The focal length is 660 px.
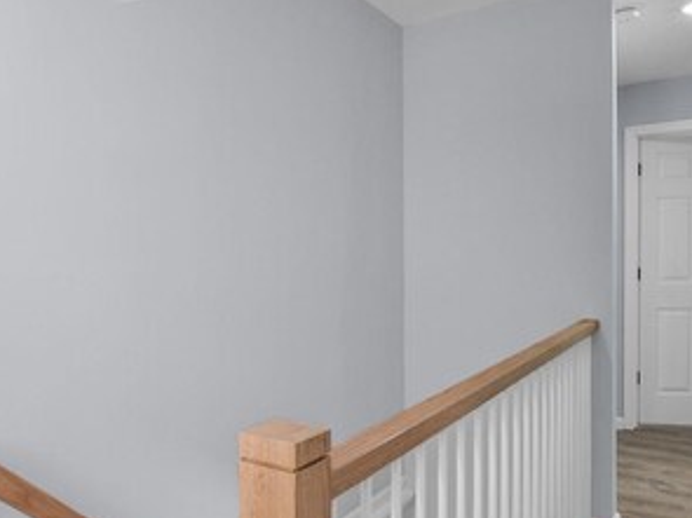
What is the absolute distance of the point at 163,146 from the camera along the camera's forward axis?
77.5 inches

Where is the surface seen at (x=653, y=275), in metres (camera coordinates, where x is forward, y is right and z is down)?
(5.02, 2.06, 0.12)

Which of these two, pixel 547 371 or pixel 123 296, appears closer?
pixel 123 296

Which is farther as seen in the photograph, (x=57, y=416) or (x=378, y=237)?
(x=378, y=237)

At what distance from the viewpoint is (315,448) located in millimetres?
883

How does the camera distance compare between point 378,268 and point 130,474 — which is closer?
point 130,474

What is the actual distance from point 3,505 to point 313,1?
2181mm

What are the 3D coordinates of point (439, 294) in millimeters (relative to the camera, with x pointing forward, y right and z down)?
(3361, 426, 174)

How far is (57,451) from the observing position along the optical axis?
1.62 metres

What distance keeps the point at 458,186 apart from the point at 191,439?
6.12 feet

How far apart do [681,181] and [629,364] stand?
1.31m

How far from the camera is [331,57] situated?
113 inches

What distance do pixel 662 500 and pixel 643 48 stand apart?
2419 millimetres

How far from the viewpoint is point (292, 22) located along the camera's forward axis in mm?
2607

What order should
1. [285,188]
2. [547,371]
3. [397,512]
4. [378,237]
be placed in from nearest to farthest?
[397,512] < [547,371] < [285,188] < [378,237]

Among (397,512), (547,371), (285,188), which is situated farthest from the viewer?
(285,188)

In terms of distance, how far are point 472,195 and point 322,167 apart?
2.81 ft

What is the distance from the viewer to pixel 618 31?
375 cm

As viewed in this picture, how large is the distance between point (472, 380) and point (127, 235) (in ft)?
3.32

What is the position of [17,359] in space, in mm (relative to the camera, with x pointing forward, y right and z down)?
(1520, -811, 249)

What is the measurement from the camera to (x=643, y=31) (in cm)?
377

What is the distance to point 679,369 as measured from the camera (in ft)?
16.4

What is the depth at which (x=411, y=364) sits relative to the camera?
342 cm
